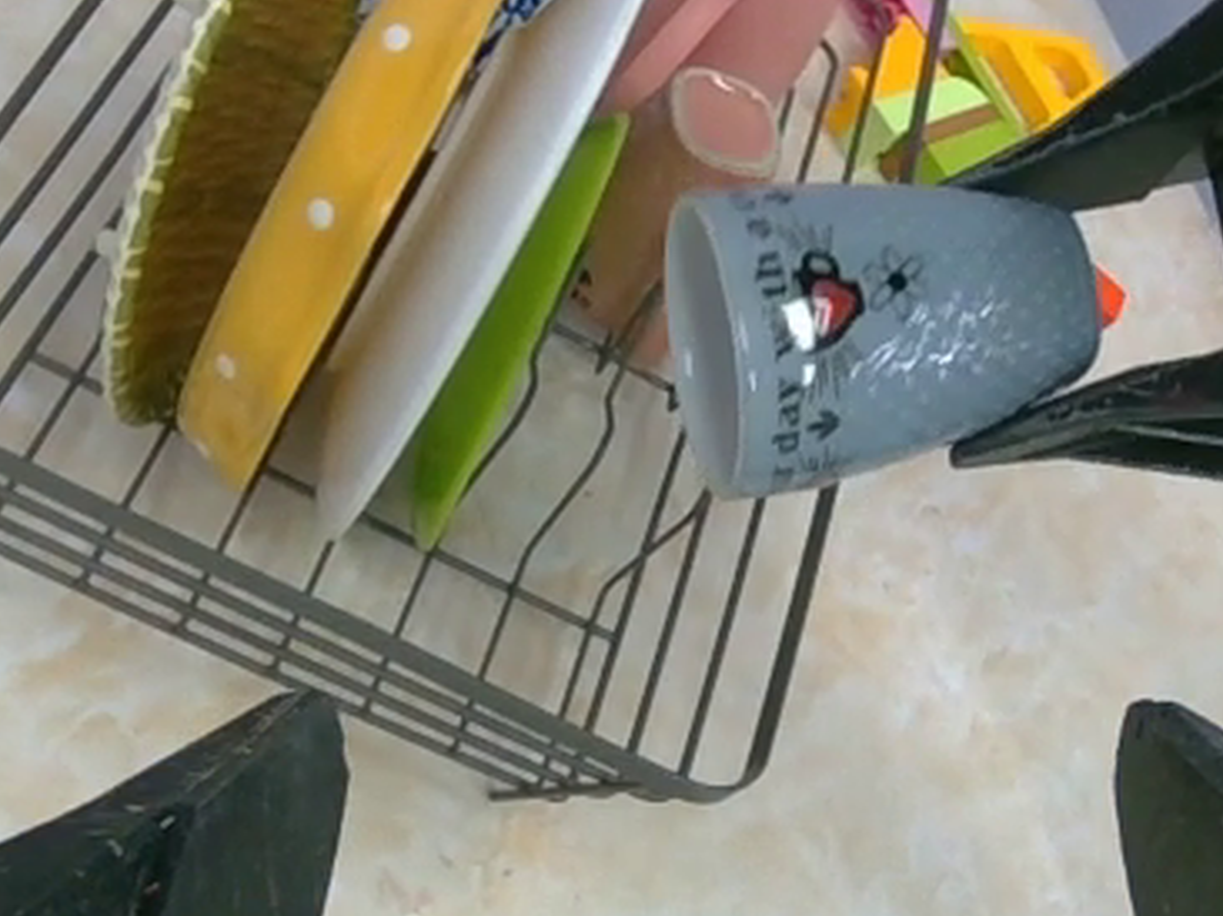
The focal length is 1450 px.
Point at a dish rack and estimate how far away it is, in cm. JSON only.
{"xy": [573, 650], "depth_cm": 51.6}
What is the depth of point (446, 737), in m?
0.479
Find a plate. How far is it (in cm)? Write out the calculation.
Pixel: (395, 85)
Edge pixels: (303, 145), (398, 193)
Apparent size = sqrt((398 - 303)**2 + (193 - 145)**2) = 106 px
True size ~ 2.5 cm
Depth = focal length * true size / apparent size = 1450 * 2.5 / 106 = 34.2 cm
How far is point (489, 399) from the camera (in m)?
0.398
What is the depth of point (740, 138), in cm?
49.6
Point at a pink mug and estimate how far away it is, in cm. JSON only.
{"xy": [700, 135], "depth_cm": 48.8}
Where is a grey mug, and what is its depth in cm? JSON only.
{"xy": [877, 302], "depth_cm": 29.9}
